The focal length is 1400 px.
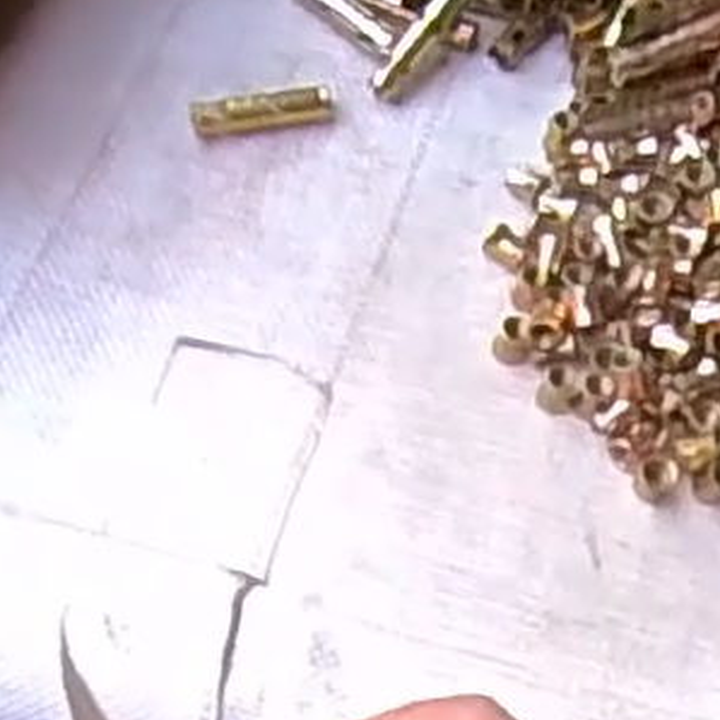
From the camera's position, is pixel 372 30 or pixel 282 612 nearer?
pixel 282 612

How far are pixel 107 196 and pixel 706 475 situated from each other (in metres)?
0.18

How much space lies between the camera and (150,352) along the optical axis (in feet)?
1.19

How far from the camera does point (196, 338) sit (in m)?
0.37

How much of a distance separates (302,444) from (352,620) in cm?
4.9

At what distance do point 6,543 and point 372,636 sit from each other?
9.1 cm

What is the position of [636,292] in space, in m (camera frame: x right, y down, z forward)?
(0.070, -0.017, 0.357)

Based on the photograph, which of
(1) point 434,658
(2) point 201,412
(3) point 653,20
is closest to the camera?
(1) point 434,658

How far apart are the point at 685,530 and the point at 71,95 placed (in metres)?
0.21

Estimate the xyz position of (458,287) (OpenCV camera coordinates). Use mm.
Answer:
(26, -19, 376)

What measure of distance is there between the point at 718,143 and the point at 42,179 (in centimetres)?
18.8

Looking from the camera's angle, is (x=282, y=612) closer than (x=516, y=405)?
Yes

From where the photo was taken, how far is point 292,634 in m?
0.32

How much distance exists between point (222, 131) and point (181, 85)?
0.074ft

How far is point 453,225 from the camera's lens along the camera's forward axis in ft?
1.27

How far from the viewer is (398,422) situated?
354 mm

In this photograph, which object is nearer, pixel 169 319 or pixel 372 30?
pixel 169 319

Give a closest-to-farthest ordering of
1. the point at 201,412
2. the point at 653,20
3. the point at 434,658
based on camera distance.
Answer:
1. the point at 434,658
2. the point at 201,412
3. the point at 653,20

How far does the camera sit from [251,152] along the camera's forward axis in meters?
0.40

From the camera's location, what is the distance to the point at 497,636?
0.33 meters

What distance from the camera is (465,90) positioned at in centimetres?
41.0

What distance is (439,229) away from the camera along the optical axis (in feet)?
1.27

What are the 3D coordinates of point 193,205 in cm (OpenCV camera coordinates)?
(-4.6, -4.3, 38.8)
